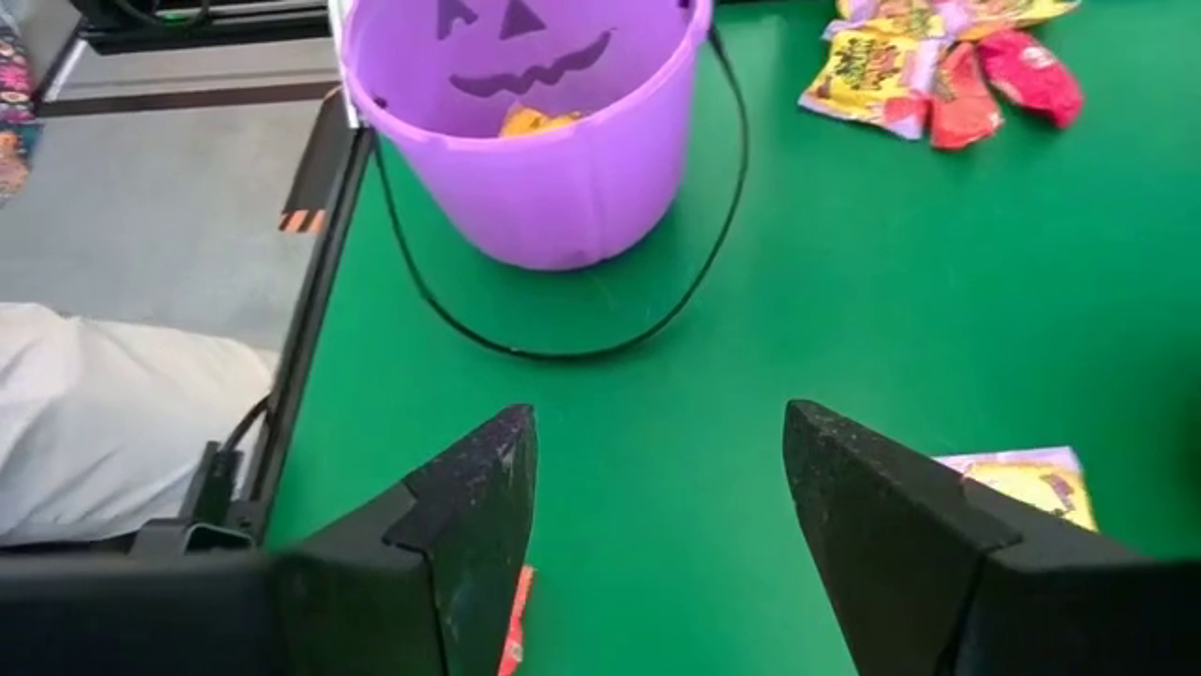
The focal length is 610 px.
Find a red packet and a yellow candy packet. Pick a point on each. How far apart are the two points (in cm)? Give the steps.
Red packet: pixel (1033, 77), depth ≈ 37.3 cm
Yellow candy packet: pixel (528, 115), depth ≈ 40.6 cm
Offset in the image plane ≈ 31.7 cm
Depth offset = 40.6 − 37.3 = 3.3 cm
Distance = √(offset in the image plane² + depth offset²) = √(31.7² + 3.3²) = 31.9 cm
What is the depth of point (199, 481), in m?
0.294
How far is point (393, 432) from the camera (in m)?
0.336
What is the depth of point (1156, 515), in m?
0.272
